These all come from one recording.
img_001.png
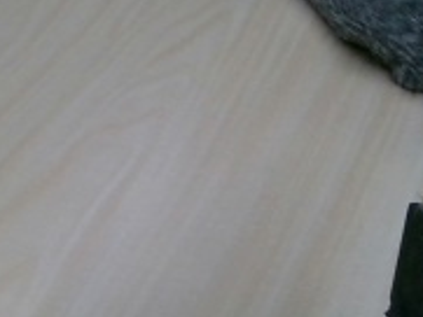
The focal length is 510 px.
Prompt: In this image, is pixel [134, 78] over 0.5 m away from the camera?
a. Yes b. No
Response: b. No

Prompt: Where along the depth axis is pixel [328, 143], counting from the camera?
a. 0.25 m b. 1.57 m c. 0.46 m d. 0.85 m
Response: a. 0.25 m

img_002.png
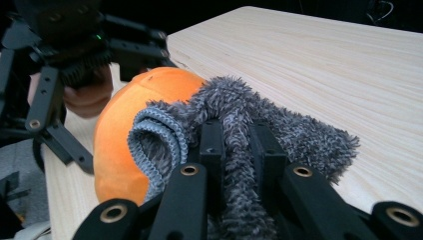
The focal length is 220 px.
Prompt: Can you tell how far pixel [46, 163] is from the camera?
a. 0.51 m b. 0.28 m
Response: b. 0.28 m

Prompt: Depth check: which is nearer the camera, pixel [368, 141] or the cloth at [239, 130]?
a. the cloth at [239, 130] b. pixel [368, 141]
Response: a. the cloth at [239, 130]

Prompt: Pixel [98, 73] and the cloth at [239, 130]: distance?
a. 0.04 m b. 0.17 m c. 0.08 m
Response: b. 0.17 m

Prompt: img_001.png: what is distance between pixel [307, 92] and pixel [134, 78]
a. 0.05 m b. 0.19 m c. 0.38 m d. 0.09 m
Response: d. 0.09 m

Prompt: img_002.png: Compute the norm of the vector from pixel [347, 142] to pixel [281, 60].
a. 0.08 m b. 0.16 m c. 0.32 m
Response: c. 0.32 m

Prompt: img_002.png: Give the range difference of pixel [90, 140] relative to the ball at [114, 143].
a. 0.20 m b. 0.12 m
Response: a. 0.20 m

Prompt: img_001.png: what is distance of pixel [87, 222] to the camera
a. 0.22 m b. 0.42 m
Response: a. 0.22 m

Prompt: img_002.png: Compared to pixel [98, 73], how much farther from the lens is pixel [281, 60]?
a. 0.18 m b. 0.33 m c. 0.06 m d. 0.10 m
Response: a. 0.18 m

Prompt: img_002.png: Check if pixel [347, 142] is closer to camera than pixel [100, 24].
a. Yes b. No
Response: a. Yes

